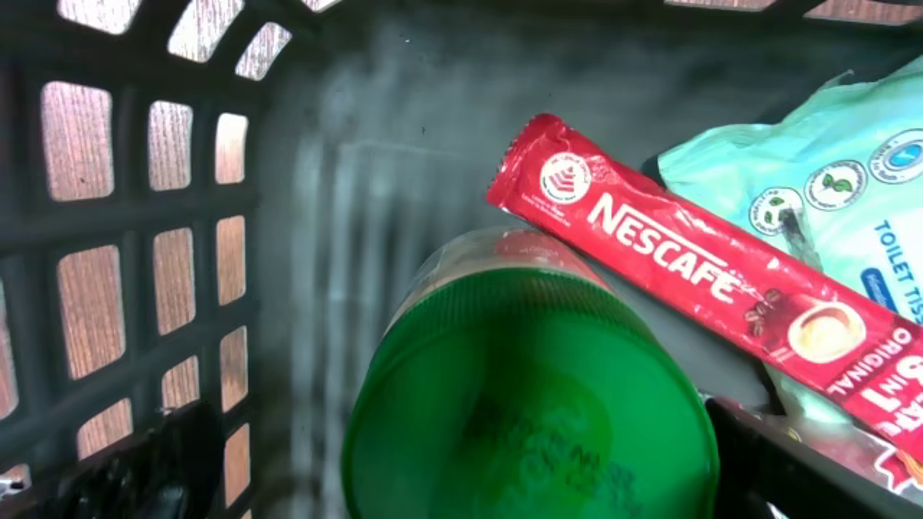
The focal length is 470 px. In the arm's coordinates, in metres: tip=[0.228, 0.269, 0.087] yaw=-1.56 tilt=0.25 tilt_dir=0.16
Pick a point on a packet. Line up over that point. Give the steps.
Packet: pixel (799, 322)
Going straight down, the gripper lands at: (458, 425)
Error right in the picture ≈ 0.095 m
Error up in the picture ≈ 0.009 m
Picture right, in the arm's axes = (cos(yaw), sin(yaw)) = (cos(-1.56), sin(-1.56)) = (0.011, -1.000)
Picture up, in the arm's axes = (-sin(yaw), cos(yaw)) = (1.000, 0.011)
Move = error right × picture right + error up × picture up = 0.095 × (0.011, -1.000) + 0.009 × (1.000, 0.011) = (0.010, -0.095) m
Target = tip + move = (0.228, 0.269) + (0.010, -0.095) = (0.238, 0.174) m
Distance to move = √(0.010² + (-0.095)²) = 0.096 m
Lined up before moving (within 0.02 m)? 0.096 ≥ 0.02, so no
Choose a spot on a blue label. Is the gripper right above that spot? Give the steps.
Blue label: pixel (873, 280)
Going straight down, the gripper lands at: (458, 425)
Error right in the picture ≈ 0.114 m
Error up in the picture ≈ 0.022 m
Picture right, in the arm's axes = (cos(yaw), sin(yaw)) = (cos(-1.56), sin(-1.56)) = (0.011, -1.000)
Picture up, in the arm's axes = (-sin(yaw), cos(yaw)) = (1.000, 0.011)
Move = error right × picture right + error up × picture up = 0.114 × (0.011, -1.000) + 0.022 × (1.000, 0.011) = (0.023, -0.114) m
Target = tip + move = (0.228, 0.269) + (0.023, -0.114) = (0.251, 0.155) m
Distance to move = √(0.023² + (-0.114)²) = 0.116 m
Lined up (within 0.02 m)? 0.116 ≥ 0.02, so no
